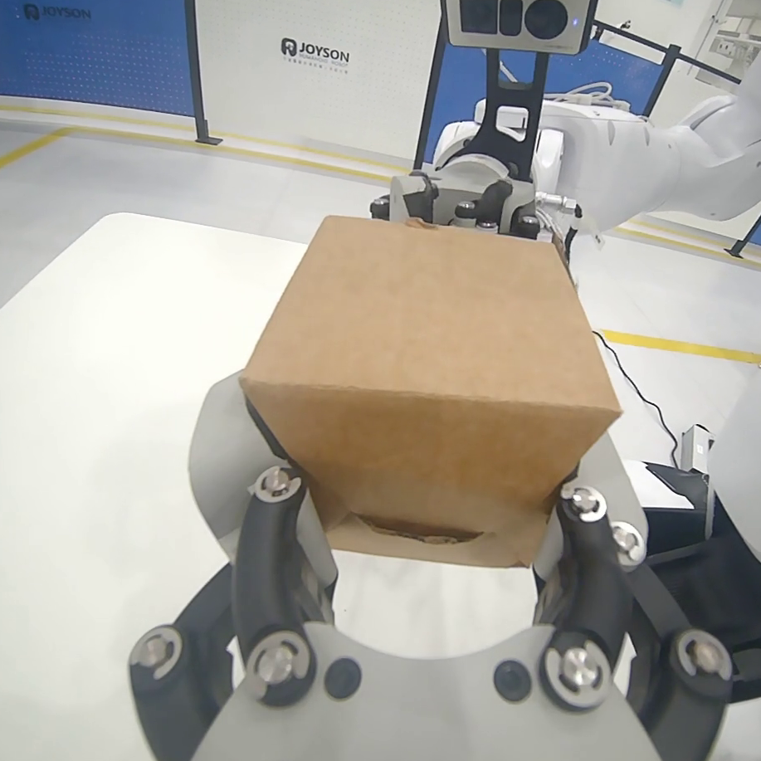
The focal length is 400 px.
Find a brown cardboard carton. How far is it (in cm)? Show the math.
Pixel: (430, 373)
Opposite edges: (246, 368), (616, 416)
Apparent size = sqrt((616 - 246)^2 + (416 - 368)^2) = 373 px
Physical size ≈ 7.6 cm
Depth = focal length * physical size / apparent size = 400 * 7.6 / 373 = 8.2 cm
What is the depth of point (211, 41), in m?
2.154
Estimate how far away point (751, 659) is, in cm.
61.5
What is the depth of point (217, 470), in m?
0.094
